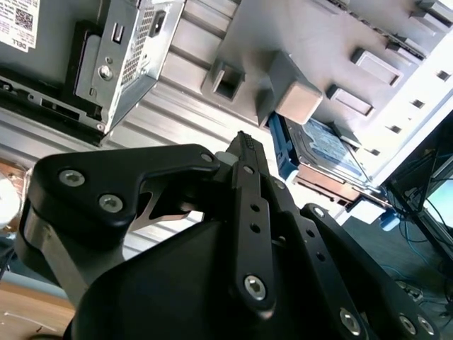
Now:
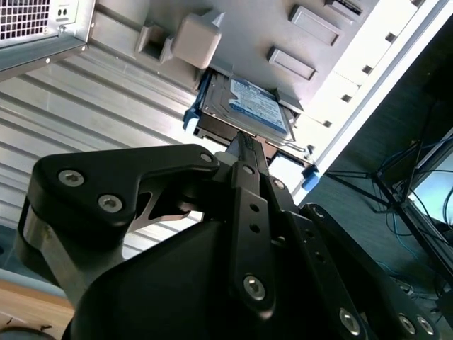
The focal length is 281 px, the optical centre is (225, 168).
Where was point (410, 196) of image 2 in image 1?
[424, 204]
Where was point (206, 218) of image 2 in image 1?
on the gripper
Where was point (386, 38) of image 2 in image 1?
[438, 75]
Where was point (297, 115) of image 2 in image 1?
[356, 149]
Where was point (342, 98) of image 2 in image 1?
[392, 129]
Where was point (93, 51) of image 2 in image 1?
[160, 86]
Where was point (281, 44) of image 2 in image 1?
[342, 83]
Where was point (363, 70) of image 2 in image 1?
[414, 104]
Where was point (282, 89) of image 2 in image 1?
[339, 123]
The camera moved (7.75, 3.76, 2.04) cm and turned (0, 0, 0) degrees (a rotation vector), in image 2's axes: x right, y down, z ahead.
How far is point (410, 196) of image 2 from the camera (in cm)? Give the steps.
In image 1: (424, 204)
Lens distortion: small
With the camera's turn undone = (424, 204) rotated by (0, 0, 0) degrees = (424, 204)
Disparity in x = 424 − 410 = 14 px
Pixels from centre = 424 − 225 = 199 px
Depth = (focal length × move right − pixels from centre × move ahead) / disparity = (281 × 7.75 − 199 × 2.04) / 14 = (2177.75 − 405.96) / 14 = 1771.79 / 14 = 126.6 cm
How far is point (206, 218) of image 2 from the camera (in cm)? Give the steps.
In image 1: it moves with the camera, so can't triangulate
Depth ≈ 11.2 cm
